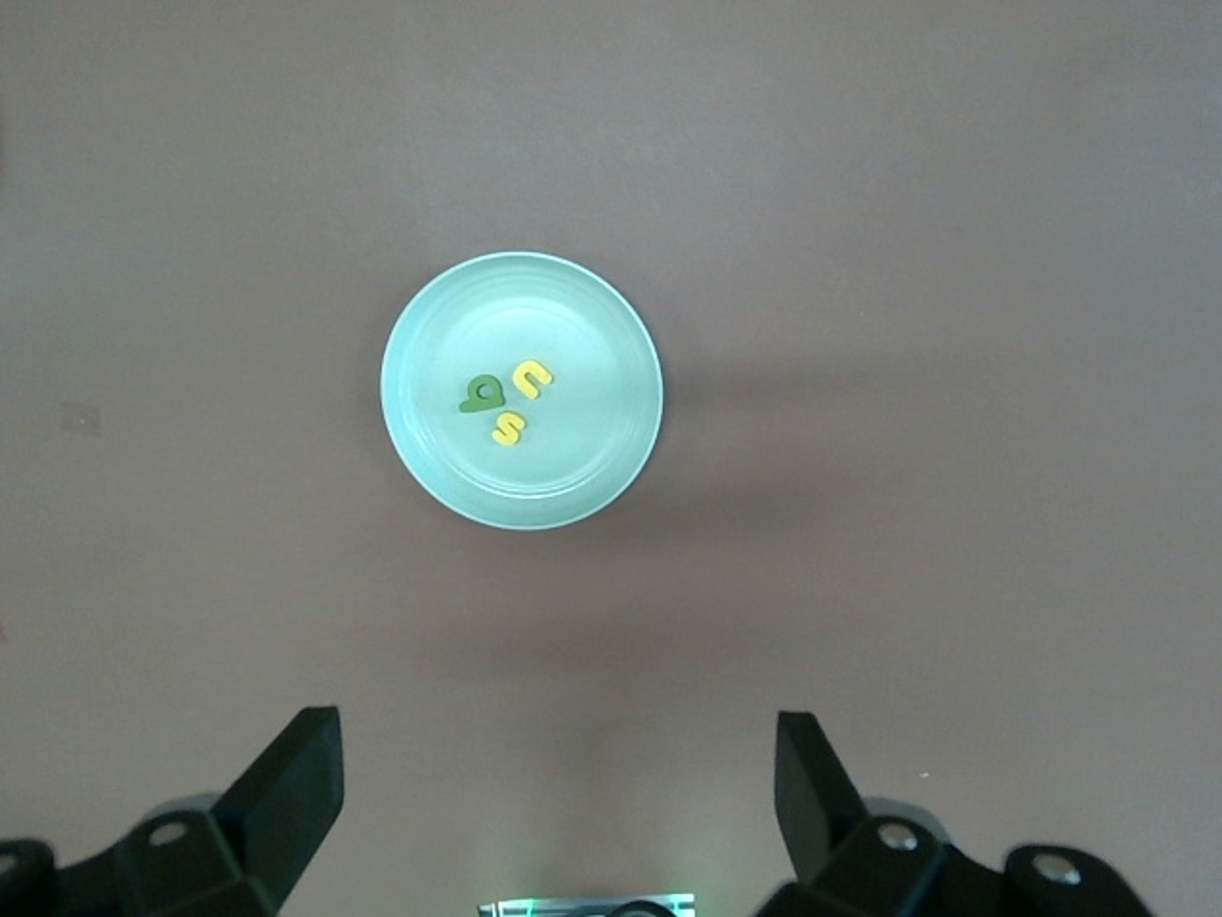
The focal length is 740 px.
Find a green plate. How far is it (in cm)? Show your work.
Pixel: (556, 344)
Edge pixels: (380, 391), (663, 391)
Apparent size = 663 - 380 = 283 px
Physical size ≈ 19.8 cm
Depth = focal length * physical size / apparent size = 740 * 19.8 / 283 = 51.8 cm
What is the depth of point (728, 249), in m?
0.515
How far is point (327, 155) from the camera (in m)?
0.504
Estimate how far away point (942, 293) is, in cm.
51.8
